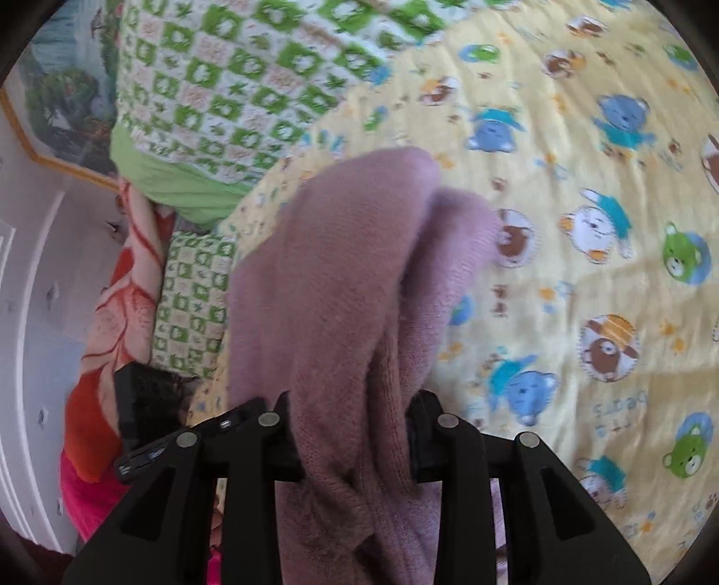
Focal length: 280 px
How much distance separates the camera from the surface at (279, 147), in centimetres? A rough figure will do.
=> The camera is 36 cm from the surface at (279, 147).
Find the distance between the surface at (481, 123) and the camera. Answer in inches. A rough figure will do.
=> 5 in, roughly.
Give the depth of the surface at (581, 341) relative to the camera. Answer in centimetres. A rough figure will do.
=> The depth is 9 cm.
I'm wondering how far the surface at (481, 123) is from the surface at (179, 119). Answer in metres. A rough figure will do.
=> Roughly 0.38 m.
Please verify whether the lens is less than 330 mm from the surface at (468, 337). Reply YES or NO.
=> YES
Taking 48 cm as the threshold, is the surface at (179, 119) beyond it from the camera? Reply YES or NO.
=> NO
